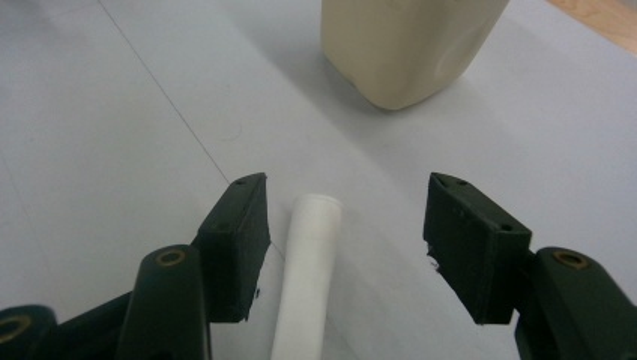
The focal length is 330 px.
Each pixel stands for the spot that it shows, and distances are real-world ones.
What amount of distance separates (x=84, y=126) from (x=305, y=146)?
0.13m

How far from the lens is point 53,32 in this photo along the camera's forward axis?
224 millimetres

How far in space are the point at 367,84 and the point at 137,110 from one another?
0.14 meters

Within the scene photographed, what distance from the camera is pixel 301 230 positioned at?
14.6 centimetres

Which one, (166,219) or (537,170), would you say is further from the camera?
(537,170)

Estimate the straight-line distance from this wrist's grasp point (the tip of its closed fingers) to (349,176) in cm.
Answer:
7.4

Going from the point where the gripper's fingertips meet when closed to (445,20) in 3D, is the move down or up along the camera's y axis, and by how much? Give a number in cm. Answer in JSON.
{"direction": "up", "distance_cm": 7.7}

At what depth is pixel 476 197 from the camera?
80 millimetres

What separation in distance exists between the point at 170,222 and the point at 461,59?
18.3cm

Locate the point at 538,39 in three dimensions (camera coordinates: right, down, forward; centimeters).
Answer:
(16.9, -10.7, 24.8)

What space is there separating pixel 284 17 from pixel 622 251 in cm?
25.7

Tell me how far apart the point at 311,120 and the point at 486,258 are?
0.15 metres

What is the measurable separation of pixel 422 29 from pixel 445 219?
0.10m

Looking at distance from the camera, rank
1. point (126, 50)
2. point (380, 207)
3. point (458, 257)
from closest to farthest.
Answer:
1. point (458, 257)
2. point (380, 207)
3. point (126, 50)

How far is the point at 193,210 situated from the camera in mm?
171

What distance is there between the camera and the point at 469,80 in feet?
0.74

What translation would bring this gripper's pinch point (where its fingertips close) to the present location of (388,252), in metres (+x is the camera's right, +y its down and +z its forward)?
(0.027, 0.031, 0.054)

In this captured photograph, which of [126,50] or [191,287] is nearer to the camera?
[191,287]

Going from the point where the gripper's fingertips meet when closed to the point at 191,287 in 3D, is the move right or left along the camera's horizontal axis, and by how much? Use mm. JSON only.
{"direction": "left", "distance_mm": 31}

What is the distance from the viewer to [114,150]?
185mm

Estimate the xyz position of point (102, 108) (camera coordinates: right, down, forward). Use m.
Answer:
(-0.131, -0.043, 0.198)

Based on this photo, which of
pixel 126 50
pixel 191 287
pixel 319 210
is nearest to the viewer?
pixel 191 287

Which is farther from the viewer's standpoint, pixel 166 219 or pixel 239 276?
pixel 166 219

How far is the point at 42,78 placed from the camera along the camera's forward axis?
0.21 metres

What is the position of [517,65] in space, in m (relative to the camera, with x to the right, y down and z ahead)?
(0.144, -0.083, 0.234)

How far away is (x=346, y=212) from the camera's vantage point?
175 millimetres

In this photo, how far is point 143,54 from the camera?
22.0 centimetres
